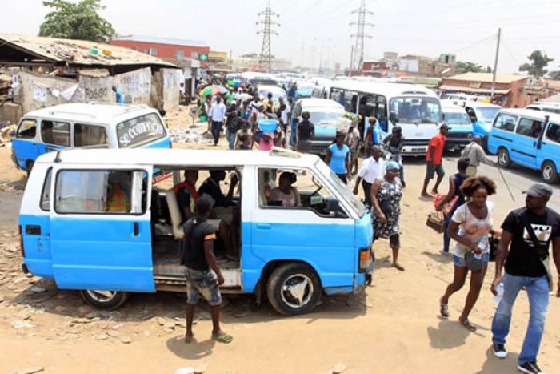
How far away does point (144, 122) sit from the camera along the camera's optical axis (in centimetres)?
1058

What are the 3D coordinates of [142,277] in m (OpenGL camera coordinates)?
(-1.53, -1.01, -5.56)

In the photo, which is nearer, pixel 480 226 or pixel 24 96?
pixel 480 226

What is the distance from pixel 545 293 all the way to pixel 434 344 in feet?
3.79

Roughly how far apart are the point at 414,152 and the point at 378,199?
362 inches

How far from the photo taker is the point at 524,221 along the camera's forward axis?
430cm

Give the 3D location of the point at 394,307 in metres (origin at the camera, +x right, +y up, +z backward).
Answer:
(1.39, -1.46, -6.04)

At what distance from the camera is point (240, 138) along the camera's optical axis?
10.2m

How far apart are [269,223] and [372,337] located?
1.57 meters

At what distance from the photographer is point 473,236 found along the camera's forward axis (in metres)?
5.01

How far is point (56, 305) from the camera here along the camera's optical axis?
6.02 meters

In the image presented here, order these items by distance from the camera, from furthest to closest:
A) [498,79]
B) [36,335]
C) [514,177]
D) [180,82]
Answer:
[498,79]
[180,82]
[514,177]
[36,335]

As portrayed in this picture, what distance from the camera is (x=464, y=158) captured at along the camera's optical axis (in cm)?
887

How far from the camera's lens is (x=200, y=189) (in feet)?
21.7

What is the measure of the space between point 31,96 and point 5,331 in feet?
45.9

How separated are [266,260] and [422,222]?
17.6 ft

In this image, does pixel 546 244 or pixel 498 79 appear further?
pixel 498 79

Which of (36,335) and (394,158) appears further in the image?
(394,158)

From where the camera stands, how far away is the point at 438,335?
506 cm

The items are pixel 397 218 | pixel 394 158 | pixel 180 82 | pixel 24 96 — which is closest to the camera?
pixel 397 218

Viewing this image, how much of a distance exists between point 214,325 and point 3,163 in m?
11.4

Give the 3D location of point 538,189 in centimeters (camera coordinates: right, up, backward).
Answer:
(219, -2, -420)

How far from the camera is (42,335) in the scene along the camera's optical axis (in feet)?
17.3
